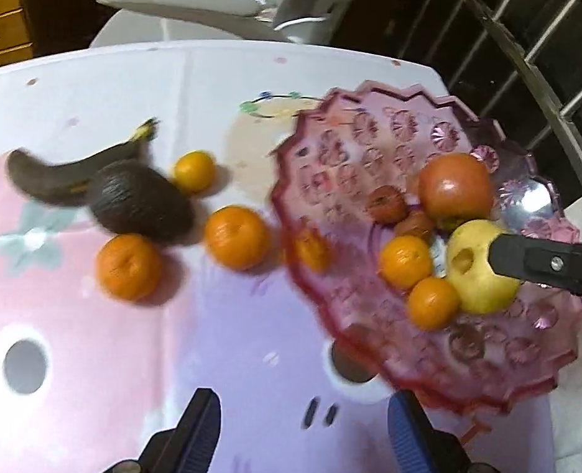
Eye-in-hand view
With point (x=34, y=355) as zero, what's the depth of point (x=488, y=325)? Answer: 0.055 metres
With point (x=147, y=339) as zero, what's the depth of point (x=257, y=192)? Answer: 0.072 metres
With point (x=53, y=229) as zero, what's the depth of point (x=301, y=32)? Answer: 0.307 metres
camera to point (x=71, y=441) distance pls Answer: 0.202 metres
